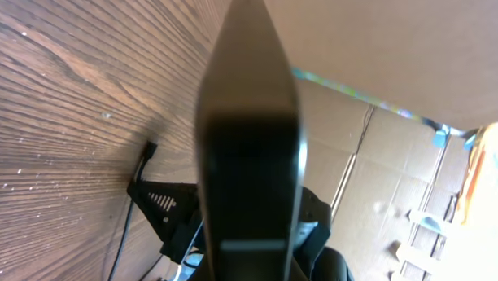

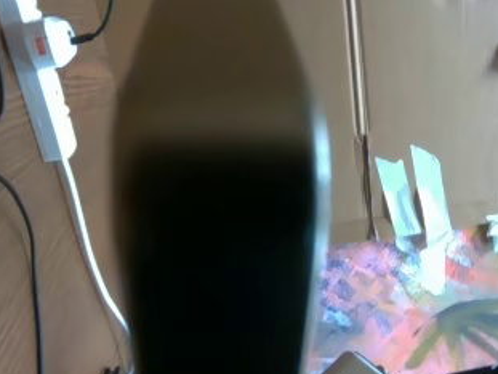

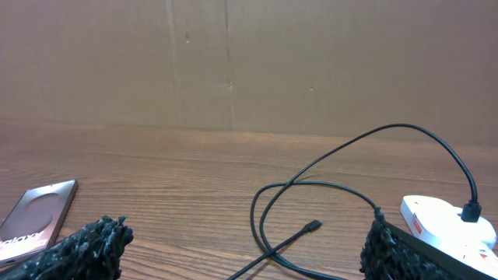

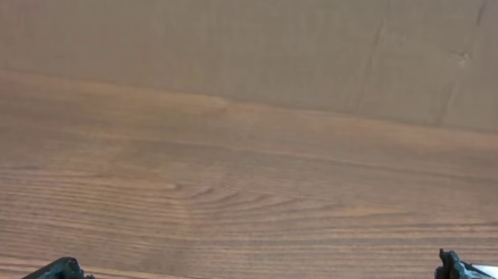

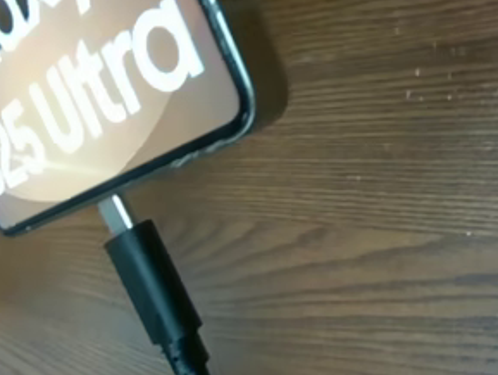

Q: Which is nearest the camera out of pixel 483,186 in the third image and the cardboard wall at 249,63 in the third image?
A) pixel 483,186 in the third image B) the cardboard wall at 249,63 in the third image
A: A
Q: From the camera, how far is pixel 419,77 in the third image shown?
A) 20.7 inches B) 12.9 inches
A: A
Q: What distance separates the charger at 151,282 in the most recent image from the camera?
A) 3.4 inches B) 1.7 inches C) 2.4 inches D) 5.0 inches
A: A
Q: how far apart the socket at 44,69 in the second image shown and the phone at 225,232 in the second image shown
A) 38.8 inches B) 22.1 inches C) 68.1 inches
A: B
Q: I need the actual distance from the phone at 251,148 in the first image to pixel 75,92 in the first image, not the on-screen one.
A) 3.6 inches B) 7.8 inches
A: B
